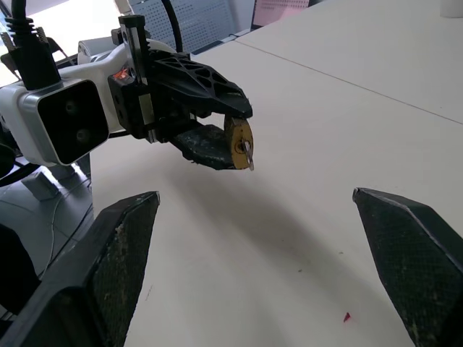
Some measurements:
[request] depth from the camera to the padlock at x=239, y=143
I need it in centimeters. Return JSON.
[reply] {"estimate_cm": 14.1}
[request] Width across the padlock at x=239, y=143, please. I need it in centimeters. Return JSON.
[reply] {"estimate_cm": 1.2}
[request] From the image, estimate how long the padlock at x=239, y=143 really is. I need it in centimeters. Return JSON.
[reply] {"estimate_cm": 2.6}
